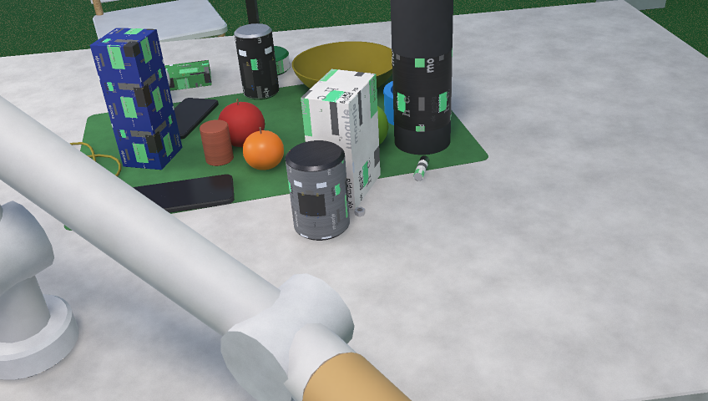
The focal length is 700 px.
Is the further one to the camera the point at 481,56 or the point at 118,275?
the point at 481,56

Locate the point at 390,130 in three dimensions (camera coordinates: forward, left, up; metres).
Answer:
(1.135, -0.059, 0.114)

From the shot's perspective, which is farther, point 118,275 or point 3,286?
point 118,275

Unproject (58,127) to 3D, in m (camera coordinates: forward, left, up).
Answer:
(1.219, 0.518, 0.128)

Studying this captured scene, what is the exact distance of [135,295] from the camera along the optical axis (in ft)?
2.704

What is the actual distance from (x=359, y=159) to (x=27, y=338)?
448mm

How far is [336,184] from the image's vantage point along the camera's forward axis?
85.6cm

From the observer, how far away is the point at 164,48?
1523mm

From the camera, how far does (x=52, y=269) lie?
876mm

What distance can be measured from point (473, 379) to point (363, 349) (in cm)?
11.8

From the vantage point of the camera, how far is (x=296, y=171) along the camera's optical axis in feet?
2.761

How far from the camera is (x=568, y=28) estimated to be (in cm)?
148.0

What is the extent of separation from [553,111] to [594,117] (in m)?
0.066

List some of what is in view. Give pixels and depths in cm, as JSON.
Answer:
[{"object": "box", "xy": [346, 124], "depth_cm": 87.8}, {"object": "battery", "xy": [421, 168], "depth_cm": 100.2}, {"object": "bowl", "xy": [343, 60], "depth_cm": 133.7}]

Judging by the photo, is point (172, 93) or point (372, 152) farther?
point (172, 93)

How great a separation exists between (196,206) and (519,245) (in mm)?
440

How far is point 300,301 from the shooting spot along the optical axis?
1.880 feet

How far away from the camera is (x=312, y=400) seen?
0.510m
